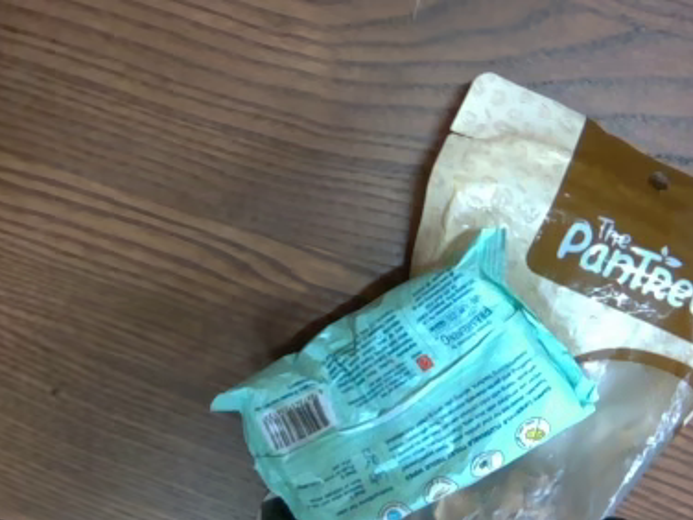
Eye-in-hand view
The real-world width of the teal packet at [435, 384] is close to 7.3 centimetres.
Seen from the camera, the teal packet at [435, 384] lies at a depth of 21.4 centimetres.
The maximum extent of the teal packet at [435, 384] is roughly 11.3 centimetres.
